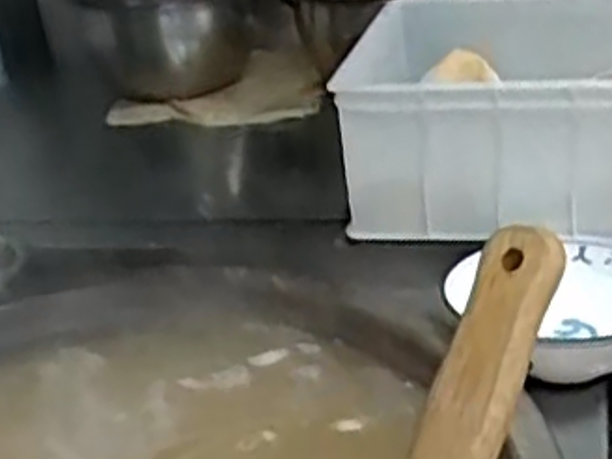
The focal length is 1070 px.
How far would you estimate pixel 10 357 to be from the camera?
102.4cm

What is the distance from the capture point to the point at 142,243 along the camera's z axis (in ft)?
3.93

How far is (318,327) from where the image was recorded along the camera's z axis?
1017 mm

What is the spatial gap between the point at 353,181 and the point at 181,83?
601mm

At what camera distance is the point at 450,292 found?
38.59 inches

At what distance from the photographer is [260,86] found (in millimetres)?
1421

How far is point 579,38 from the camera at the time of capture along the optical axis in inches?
49.67

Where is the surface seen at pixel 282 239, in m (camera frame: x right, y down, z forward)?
(-0.024, 0.011, 1.129)

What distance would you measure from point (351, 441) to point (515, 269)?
445mm

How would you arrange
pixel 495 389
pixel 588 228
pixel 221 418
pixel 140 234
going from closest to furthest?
pixel 495 389 → pixel 221 418 → pixel 588 228 → pixel 140 234

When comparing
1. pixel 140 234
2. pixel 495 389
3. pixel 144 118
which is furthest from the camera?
pixel 144 118

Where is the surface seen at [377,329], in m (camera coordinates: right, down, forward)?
(0.064, 0.089, 0.955)

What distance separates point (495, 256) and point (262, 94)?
1.00 meters

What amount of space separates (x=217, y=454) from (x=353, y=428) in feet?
0.38

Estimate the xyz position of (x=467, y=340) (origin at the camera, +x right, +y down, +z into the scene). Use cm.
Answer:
(6.8, 4.7, 45.1)

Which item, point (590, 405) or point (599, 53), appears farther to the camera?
point (599, 53)

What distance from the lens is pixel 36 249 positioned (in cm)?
120.2

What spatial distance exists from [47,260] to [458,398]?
0.81 metres

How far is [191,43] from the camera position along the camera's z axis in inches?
57.55

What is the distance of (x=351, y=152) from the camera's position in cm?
106.1

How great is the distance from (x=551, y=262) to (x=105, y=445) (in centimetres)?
56.4

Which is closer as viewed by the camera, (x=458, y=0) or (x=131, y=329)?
(x=131, y=329)

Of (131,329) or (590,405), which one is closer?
(590,405)
